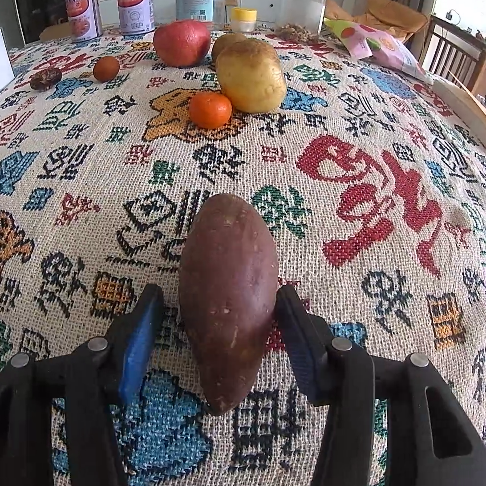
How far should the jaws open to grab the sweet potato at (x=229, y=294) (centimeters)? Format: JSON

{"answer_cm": 3.5}

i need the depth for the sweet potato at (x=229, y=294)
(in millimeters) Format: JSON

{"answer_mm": 88}

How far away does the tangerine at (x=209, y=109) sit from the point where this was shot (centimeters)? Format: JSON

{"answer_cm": 18.8}

